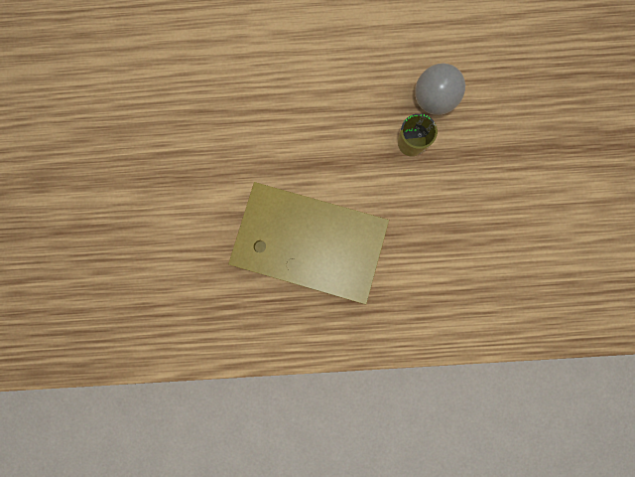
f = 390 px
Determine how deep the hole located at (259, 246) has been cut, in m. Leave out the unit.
0.01
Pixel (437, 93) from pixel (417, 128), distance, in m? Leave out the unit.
0.06
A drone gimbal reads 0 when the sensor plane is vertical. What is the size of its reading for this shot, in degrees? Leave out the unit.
83
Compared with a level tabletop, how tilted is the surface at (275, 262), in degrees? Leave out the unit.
0
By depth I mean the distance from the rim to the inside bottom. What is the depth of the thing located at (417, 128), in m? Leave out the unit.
0.04
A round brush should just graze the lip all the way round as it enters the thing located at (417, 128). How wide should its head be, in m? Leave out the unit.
0.04
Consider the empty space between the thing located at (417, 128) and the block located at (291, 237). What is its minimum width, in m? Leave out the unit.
0.10
